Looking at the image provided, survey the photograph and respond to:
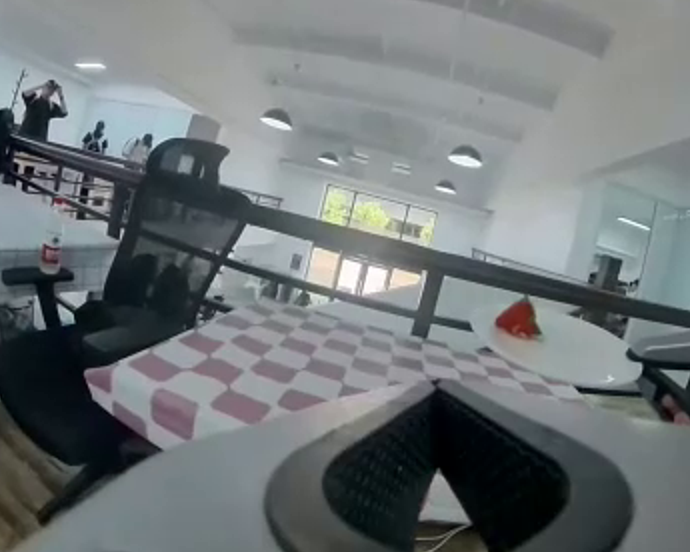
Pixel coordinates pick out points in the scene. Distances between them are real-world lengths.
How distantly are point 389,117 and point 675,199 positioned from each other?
555.2 cm

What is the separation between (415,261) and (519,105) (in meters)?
4.759

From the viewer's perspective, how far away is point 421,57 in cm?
387.8

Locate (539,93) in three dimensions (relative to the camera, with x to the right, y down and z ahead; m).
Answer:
(2.966, -2.934, 3.605)

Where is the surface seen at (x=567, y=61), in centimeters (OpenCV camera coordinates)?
(275.7, -282.6, 263.5)

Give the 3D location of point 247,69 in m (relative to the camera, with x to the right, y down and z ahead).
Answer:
(-2.140, -3.969, 5.283)

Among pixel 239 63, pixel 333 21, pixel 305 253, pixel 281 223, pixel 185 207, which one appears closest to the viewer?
pixel 185 207

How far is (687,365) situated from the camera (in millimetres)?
135

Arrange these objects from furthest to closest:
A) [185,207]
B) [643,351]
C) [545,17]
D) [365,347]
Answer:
[545,17], [185,207], [365,347], [643,351]

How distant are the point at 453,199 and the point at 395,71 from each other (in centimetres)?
316.9

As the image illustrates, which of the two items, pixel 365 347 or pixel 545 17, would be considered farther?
pixel 545 17

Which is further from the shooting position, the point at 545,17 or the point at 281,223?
the point at 545,17

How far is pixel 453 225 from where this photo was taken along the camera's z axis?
255.29 inches

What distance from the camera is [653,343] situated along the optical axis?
0.168 meters

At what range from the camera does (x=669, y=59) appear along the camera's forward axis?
1.174m

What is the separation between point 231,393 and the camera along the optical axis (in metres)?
0.537

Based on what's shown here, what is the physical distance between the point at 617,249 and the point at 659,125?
8.058 feet

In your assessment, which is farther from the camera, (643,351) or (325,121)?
(325,121)

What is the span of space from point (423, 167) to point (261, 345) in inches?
257.75

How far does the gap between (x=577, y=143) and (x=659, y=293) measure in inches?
101.94

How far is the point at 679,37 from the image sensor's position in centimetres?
100.1

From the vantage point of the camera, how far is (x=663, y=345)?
15.8cm

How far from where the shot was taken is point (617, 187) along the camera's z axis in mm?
2984
